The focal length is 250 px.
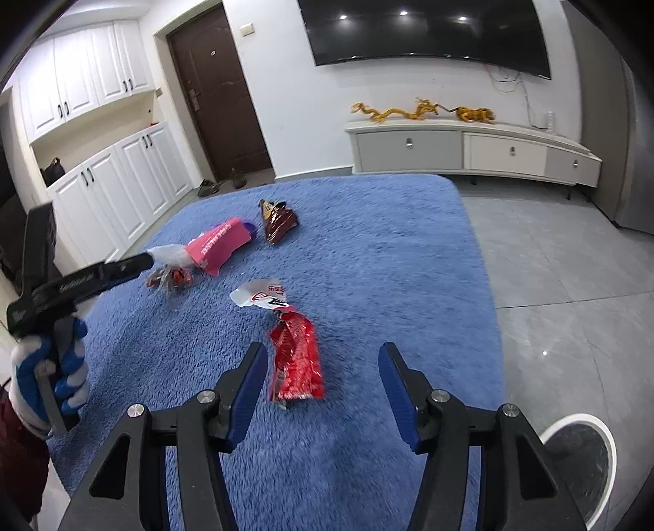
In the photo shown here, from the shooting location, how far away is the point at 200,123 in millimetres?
1949

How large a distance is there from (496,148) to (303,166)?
1.279 m

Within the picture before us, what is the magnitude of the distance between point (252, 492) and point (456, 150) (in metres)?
1.530

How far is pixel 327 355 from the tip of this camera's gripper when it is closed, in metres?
0.045

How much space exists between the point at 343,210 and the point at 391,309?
0.172 meters

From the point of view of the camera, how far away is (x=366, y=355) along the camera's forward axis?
0.539ft

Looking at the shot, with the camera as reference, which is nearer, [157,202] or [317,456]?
[317,456]

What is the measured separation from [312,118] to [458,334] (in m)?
1.646

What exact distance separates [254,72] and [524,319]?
193.7cm

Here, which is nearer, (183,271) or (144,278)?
(183,271)

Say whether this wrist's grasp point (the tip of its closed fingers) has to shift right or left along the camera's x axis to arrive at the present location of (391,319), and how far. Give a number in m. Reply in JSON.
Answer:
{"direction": "right", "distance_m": 0.050}

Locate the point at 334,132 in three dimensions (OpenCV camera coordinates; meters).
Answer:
(0.073, -0.980, 1.414)

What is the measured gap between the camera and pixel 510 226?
0.958 m

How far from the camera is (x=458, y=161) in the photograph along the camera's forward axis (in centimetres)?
114.6

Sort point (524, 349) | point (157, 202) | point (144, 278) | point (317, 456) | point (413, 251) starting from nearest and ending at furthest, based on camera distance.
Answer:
point (317, 456) → point (413, 251) → point (144, 278) → point (524, 349) → point (157, 202)

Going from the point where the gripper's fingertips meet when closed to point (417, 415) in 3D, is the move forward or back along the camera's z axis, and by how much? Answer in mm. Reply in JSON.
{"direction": "back", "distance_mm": 61}

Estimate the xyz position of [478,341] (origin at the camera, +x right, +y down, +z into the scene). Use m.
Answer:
(0.108, 0.040, 0.148)

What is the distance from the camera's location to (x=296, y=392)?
0.455 feet

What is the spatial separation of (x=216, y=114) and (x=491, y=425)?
273.0 centimetres

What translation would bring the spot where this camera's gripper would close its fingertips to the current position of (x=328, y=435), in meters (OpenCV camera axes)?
(0.002, 0.053, 0.000)

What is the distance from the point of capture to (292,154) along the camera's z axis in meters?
1.576

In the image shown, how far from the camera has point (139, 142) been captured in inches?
58.29

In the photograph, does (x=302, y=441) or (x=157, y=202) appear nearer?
(x=302, y=441)

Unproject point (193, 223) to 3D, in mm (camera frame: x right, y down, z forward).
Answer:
(-249, -116, 424)

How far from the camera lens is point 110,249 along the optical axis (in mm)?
1383

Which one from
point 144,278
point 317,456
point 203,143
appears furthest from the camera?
point 203,143

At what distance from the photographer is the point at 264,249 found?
0.945ft
